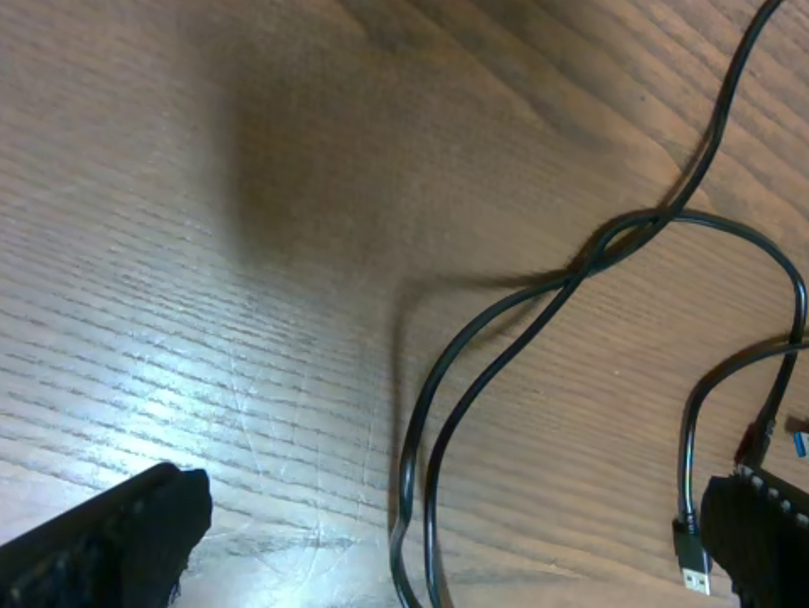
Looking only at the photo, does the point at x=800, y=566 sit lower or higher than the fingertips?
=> lower
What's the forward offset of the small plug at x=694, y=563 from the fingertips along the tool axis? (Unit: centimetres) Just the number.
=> 11.3
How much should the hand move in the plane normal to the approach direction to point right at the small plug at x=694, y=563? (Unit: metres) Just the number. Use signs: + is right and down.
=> 0.116, 0.159
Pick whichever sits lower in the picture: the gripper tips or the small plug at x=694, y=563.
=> the small plug at x=694, y=563
